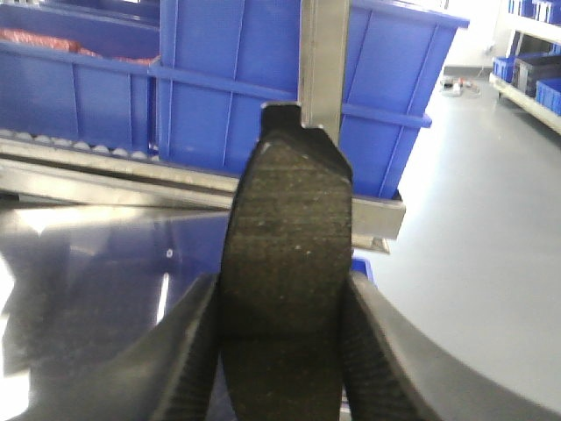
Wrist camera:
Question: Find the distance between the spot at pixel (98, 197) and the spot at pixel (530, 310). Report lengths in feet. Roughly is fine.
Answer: 5 feet

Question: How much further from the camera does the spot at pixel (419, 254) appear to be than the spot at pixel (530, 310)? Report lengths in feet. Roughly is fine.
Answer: 1 foot

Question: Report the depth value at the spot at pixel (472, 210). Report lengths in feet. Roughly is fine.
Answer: 8 feet

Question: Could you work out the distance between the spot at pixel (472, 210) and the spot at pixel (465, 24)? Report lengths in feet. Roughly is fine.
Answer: 6 feet

